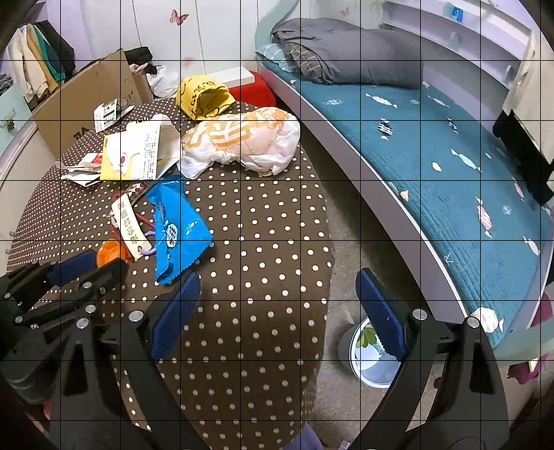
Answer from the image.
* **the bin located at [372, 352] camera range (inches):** 25.2
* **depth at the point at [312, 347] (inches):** 4.5
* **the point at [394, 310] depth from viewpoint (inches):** 2.9
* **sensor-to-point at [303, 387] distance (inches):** 3.9
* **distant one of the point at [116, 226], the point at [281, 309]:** point at [116, 226]
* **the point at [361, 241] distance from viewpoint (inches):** 36.1
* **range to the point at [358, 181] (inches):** 28.2
